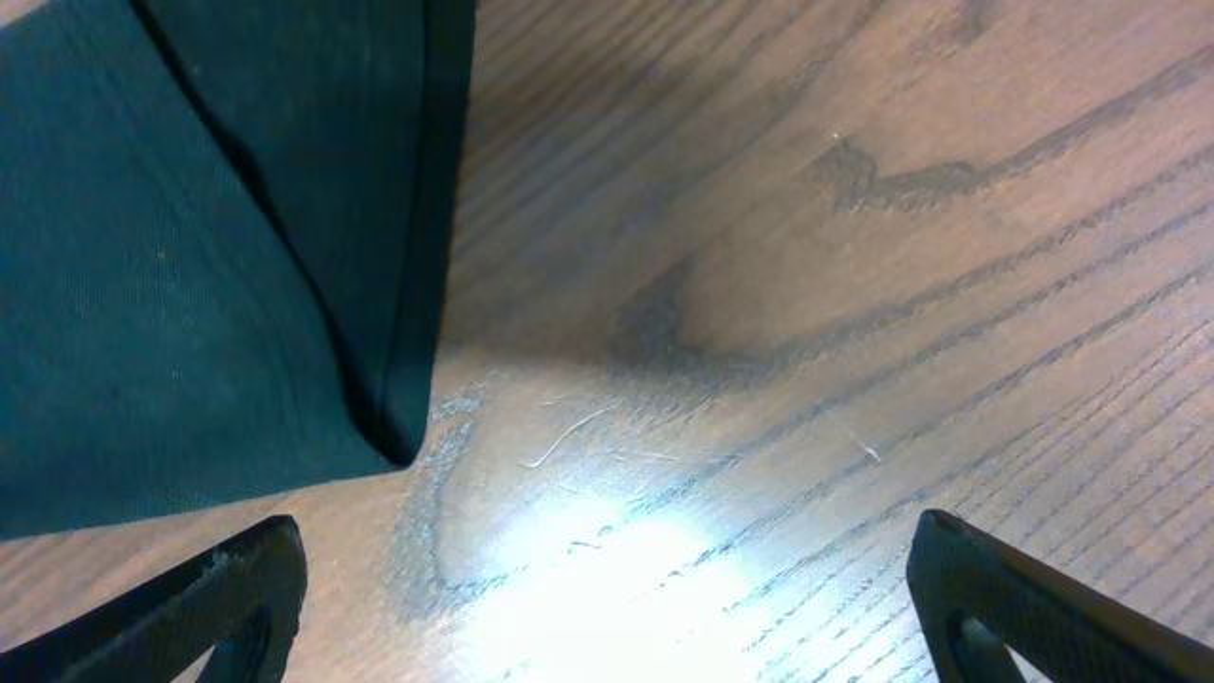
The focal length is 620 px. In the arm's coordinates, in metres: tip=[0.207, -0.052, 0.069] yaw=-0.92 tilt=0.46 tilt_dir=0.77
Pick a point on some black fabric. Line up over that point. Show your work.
Black fabric: at (175, 408)
Going straight down, the gripper lands at: (620, 468)
Offset right in the image ≈ -0.134 m
Offset up in the image ≈ 0.015 m
Image right, in the arm's axes = (cos(yaw), sin(yaw)) = (cos(-0.92), sin(-0.92)) = (0.606, -0.796)
Image up, in the arm's axes = (-sin(yaw), cos(yaw)) = (0.796, 0.606)
Move = offset right * image right + offset up * image up = -0.134 * (0.606, -0.796) + 0.015 * (0.796, 0.606) = (-0.069, 0.116) m
Target = tip + move = (0.207, -0.052) + (-0.069, 0.116) = (0.138, 0.064) m
Length of the move = sqrt((-0.069)^2 + 0.116^2) = 0.135 m
Already lined up (within 0.02 m)? 0.135 >= 0.02, so no
